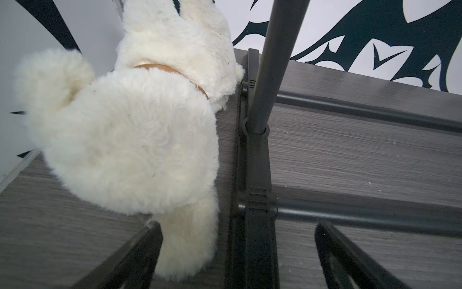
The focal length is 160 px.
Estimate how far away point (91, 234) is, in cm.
13.2
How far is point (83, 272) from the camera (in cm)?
11.8
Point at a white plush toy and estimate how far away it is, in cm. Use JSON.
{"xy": [124, 129], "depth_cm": 9.1}
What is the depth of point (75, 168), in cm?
8.5
